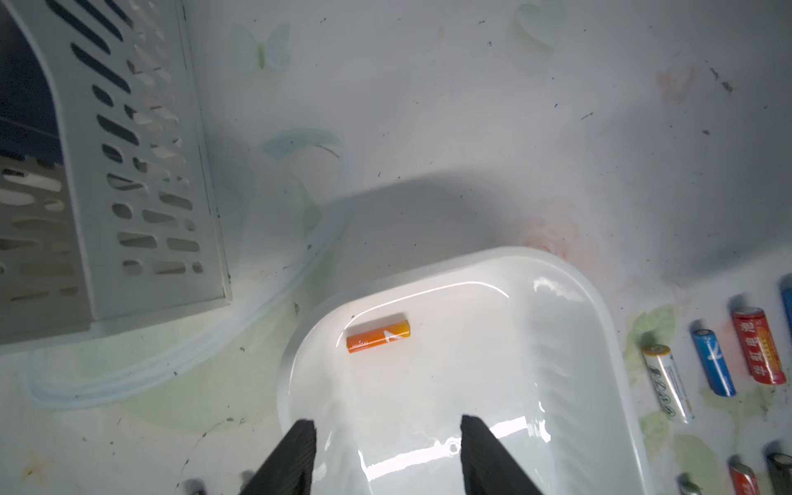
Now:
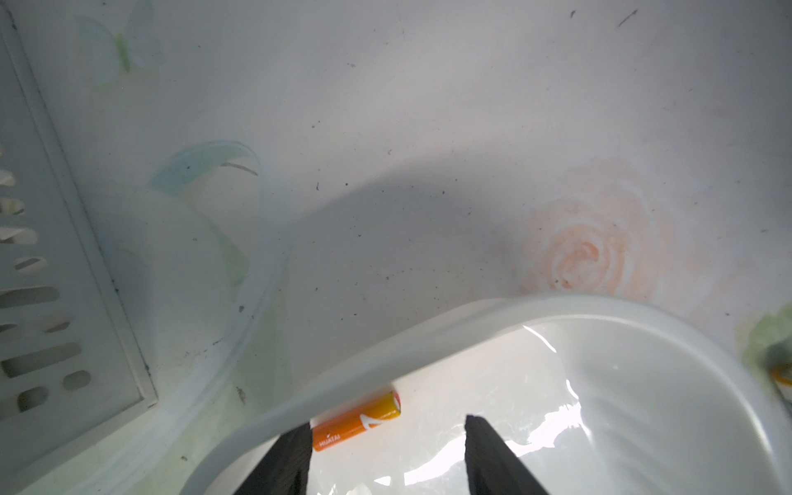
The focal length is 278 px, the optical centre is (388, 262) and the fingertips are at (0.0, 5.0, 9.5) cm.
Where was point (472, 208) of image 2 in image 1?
[478, 210]
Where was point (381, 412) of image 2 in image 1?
[398, 331]
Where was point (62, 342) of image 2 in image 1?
[192, 239]
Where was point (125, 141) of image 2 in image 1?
[249, 114]
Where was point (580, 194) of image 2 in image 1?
[544, 215]
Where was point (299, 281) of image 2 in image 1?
[354, 235]
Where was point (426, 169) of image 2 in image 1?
[452, 179]
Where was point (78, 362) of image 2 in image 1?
[197, 256]
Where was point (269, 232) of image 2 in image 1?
[339, 198]
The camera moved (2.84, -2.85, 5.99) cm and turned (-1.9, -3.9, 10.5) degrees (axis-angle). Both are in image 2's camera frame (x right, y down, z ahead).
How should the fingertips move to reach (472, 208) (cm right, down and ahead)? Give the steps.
In image 1: (478, 210)
Lens distortion: small
Without the rotation = (478, 210) rotated by (1.9, 3.9, -10.5) degrees = (488, 181)
Disparity in y = 181 − 208 = -27 px
Pixels from centre = 181 − 262 = -81 px
Depth = (focal length × move down − pixels from centre × move ahead) / disparity = (278 × (-2.85) − (-81) × 5.99) / (-27) = (-792.3 − (-485.19)) / (-27) = -307.11 / (-27) = 11.4 cm
Right of the camera = (x − centre x) × depth / focal length = (472 − 388) × 11.4 / 278 = 3.4 cm
Down from the camera = (y − centre y) × depth / focal length = (208 − 262) × 11.4 / 278 = -2.2 cm
From the fingertips = (right, down, depth) − fingertips = (3.4, -2.2, 11.4) − (0.0, 5.0, 9.5) = (3.4, -7.2, 1.9) cm
Between the fingers? no
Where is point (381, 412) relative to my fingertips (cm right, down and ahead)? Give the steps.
In image 1: (398, 331)
Lens distortion: small
Without the rotation = (398, 331) rotated by (1.9, 3.9, -10.5) degrees = (428, 317)
Disparity in y = 317 − 412 = -95 px
Pixels from centre = 317 − 262 = 55 px
Depth = (focal length × move down − pixels from centre × move ahead) / disparity = (278 × (-2.85) − 55 × 5.99) / (-95) = (-792.3 − 329.45) / (-95) = -1121.75 / (-95) = 11.8 cm
Right of the camera ≈ -0.3 cm
Down from the camera ≈ 5.9 cm
From the fingertips = (right, down, depth) − fingertips = (-0.3, 5.9, 11.8) − (0.0, 5.0, 9.5) = (-0.3, 0.9, 2.3) cm
Between the fingers? no
